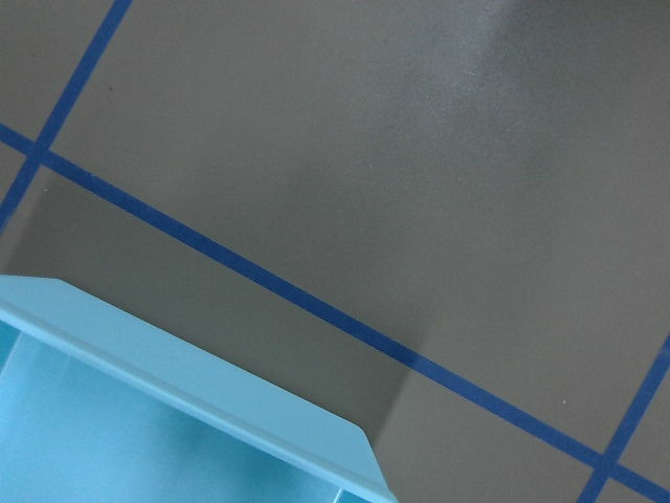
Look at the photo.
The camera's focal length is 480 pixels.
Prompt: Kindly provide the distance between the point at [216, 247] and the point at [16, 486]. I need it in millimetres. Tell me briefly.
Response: Estimated: 193 millimeters.

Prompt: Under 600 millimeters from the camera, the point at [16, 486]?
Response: yes

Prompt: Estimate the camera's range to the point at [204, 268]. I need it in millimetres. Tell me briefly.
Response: Approximately 302 millimeters.

